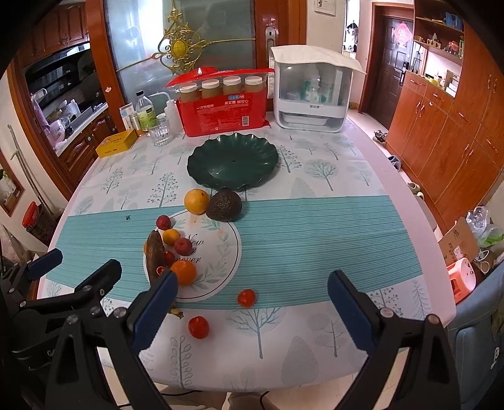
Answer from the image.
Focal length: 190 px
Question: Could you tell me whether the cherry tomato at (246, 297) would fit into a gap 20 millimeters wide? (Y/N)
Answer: N

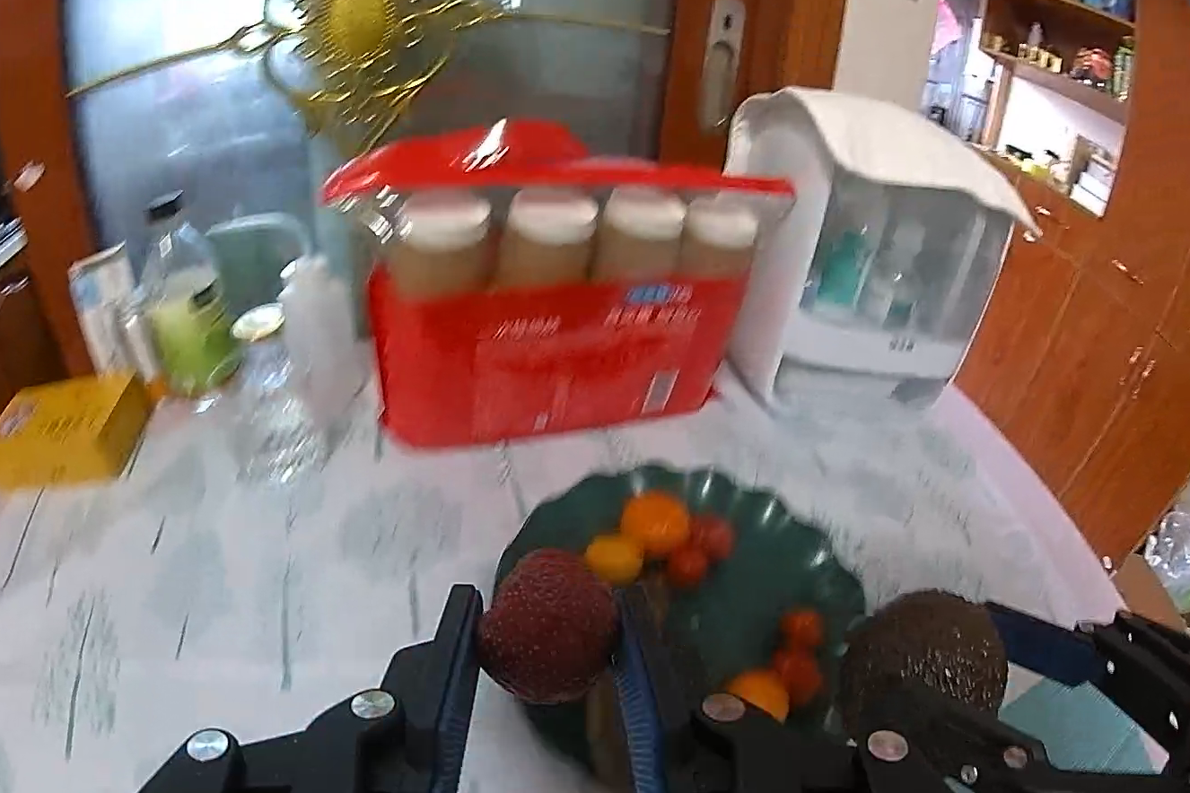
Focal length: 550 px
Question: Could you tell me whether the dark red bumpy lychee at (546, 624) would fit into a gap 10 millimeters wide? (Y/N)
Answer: N

